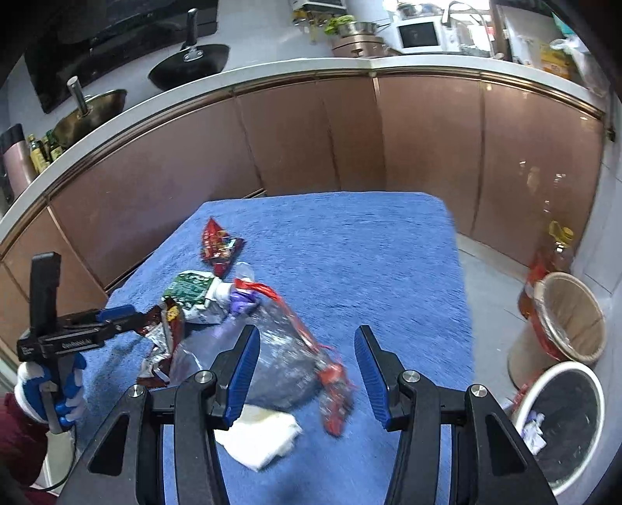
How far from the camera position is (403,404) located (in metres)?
0.067

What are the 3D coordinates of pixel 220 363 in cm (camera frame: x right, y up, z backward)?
(-3.4, -3.7, -8.5)

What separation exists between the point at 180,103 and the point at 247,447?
0.677 meters

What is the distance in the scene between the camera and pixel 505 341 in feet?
1.839

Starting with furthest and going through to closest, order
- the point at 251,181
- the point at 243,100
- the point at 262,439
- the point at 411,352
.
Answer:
the point at 251,181, the point at 243,100, the point at 411,352, the point at 262,439

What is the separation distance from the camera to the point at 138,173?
1.479 feet

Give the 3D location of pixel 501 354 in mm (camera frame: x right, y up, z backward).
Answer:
(620, -269, -535)

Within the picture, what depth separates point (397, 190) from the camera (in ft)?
3.344

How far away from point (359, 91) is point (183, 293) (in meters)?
0.913

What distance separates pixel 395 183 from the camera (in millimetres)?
1008

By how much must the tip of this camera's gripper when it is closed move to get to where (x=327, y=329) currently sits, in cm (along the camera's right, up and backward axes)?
(2.0, -2.3, -10.9)

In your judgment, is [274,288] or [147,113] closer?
[274,288]

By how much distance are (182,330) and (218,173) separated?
1.613ft

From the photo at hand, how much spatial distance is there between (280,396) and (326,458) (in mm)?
66

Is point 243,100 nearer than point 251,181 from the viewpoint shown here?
Yes

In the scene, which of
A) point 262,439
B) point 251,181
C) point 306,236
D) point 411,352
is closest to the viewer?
point 262,439

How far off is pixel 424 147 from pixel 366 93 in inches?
12.39

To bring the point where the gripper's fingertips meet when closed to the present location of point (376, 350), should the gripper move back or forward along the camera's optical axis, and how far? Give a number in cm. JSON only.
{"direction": "back", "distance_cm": 3.6}

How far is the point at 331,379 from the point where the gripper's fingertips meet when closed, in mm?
64

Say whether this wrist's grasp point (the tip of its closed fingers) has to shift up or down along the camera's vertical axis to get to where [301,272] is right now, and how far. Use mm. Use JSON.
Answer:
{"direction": "up", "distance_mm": 33}

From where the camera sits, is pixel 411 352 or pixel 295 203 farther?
pixel 295 203

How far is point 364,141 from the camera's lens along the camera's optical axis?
2.802 ft

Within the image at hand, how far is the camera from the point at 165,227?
22.09 inches

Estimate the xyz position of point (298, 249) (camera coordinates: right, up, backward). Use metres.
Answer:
(-0.012, 0.029, -0.349)

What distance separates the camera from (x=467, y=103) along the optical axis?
1.666 feet

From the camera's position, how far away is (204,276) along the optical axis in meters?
0.314

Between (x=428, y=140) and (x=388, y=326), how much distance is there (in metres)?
0.848
